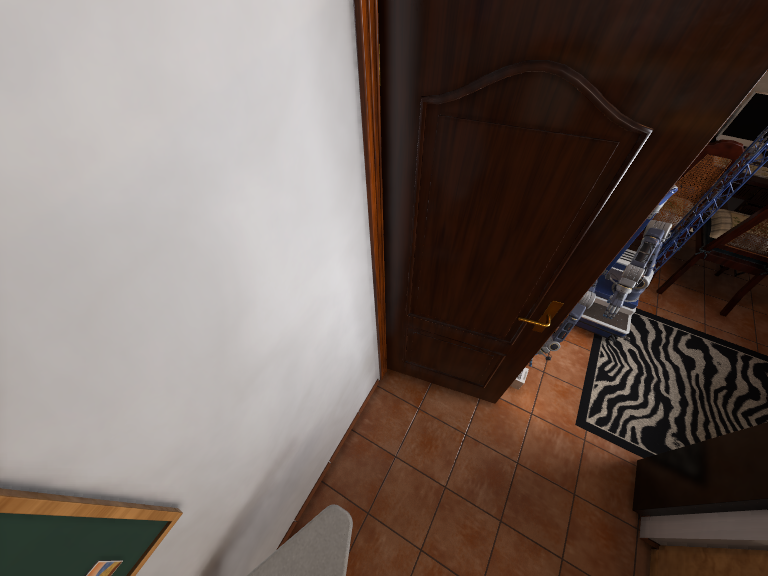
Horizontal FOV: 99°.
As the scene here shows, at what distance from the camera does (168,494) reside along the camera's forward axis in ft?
2.403

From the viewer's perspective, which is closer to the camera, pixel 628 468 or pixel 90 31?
pixel 90 31

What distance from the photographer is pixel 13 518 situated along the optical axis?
1.452 ft

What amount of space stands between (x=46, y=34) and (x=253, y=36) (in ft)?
0.848

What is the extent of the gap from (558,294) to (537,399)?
1.238m

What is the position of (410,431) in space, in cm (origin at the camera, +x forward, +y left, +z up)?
(202.8, -16.4, -88.7)

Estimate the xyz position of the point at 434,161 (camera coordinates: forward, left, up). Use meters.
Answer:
(0.936, -0.144, 0.361)

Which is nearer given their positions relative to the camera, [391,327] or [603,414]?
[391,327]

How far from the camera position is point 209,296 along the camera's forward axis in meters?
0.613

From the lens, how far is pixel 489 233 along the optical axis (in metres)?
1.067

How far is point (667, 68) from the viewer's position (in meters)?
0.628

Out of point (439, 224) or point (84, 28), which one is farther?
point (439, 224)

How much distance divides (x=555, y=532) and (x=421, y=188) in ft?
6.249

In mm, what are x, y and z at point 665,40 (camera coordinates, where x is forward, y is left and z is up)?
(600, -515, 453)

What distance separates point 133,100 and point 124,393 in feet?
1.438

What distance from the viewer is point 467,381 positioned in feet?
6.493

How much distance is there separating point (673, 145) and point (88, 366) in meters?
1.164

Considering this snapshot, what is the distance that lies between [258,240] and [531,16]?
0.692m

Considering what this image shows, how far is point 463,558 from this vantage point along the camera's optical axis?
1.663 m

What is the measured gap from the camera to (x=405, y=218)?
3.761 ft

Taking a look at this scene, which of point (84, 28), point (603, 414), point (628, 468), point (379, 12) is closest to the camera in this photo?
point (84, 28)

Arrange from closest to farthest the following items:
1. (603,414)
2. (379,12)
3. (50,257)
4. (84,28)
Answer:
(84,28) < (50,257) < (379,12) < (603,414)

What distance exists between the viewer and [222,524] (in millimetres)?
1020
